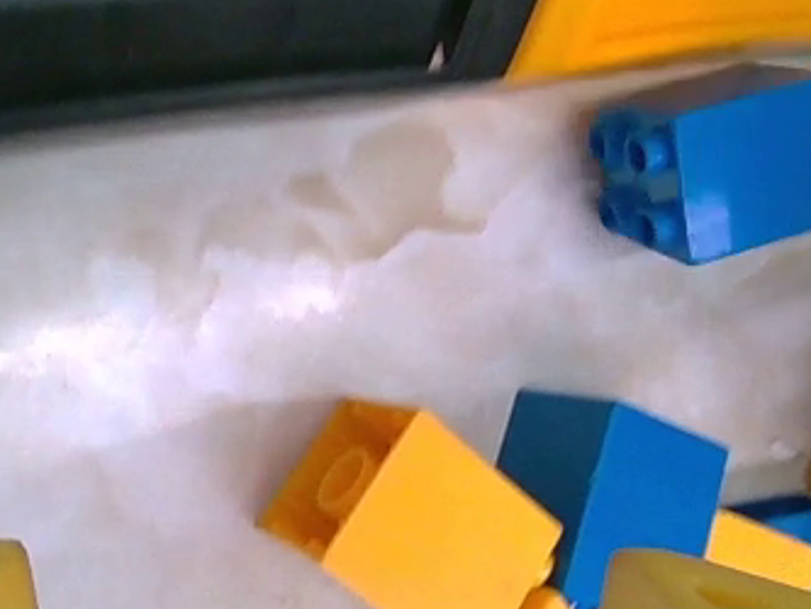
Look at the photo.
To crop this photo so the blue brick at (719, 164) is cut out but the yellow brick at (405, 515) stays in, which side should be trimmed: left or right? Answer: Right
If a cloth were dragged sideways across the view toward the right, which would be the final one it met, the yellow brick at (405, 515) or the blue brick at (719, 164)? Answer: The blue brick
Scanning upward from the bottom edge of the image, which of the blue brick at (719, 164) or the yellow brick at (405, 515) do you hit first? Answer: The yellow brick
